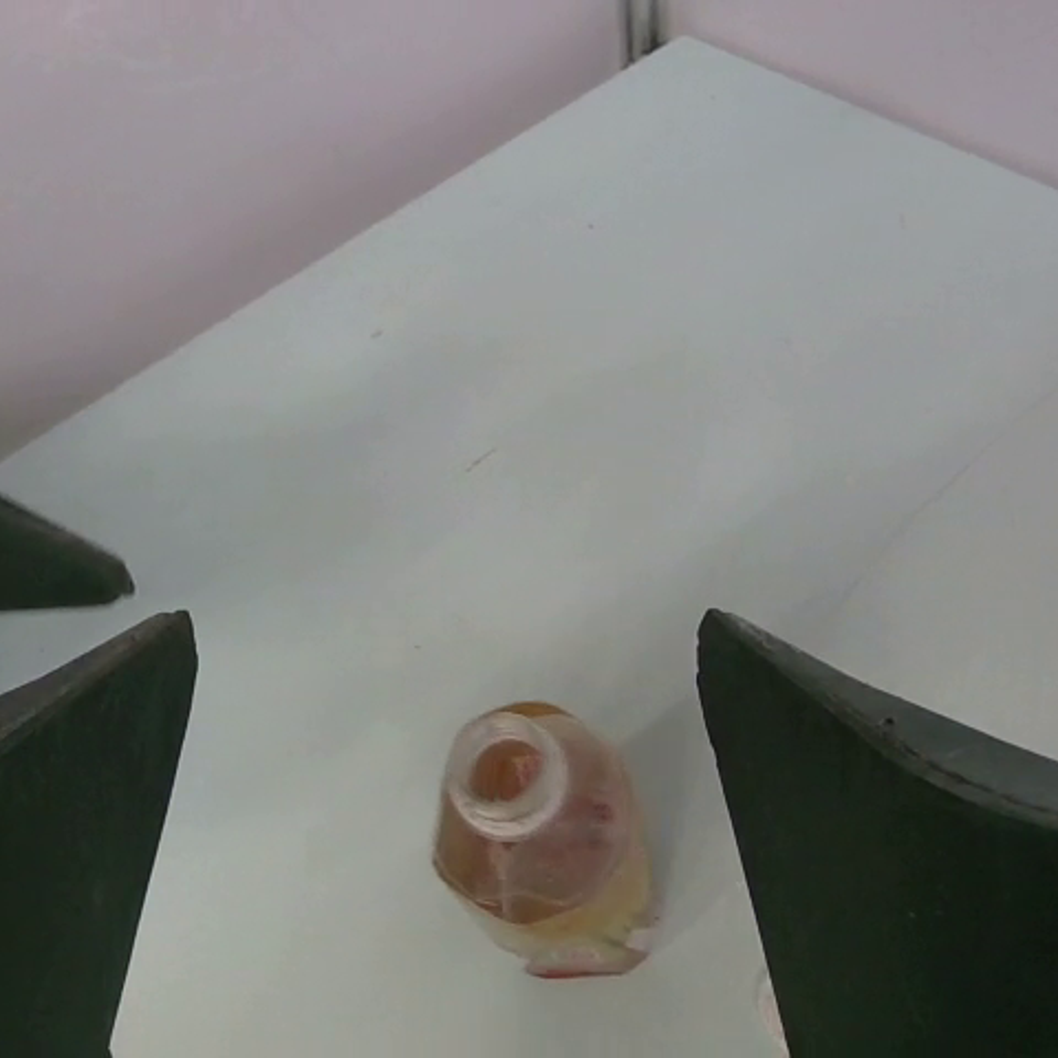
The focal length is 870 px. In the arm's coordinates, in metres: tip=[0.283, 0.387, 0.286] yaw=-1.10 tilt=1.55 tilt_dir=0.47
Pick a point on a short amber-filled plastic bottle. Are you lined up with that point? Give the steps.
Short amber-filled plastic bottle: at (541, 849)
Spot straight below the gripper: (535, 830)
Error right in the image ≈ -0.001 m
Error up in the image ≈ -0.002 m
Image right, in the arm's axes = (cos(yaw), sin(yaw)) = (cos(-1.10), sin(-1.10)) = (0.454, -0.891)
Image up, in the arm's axes = (-sin(yaw), cos(yaw)) = (0.891, 0.454)
Move = error right × image right + error up × image up = -0.001 × (0.454, -0.891) + (-0.002) × (0.891, 0.454) = (-0.002, 0.000) m
New position = tip + move = (0.283, 0.387) + (-0.002, 0.000) = (0.281, 0.387) m
Distance to move = √((-0.002)² + 0.000²) = 0.002 m
Lined up (within 0.02 m)? 0.002 < 0.02, so yes
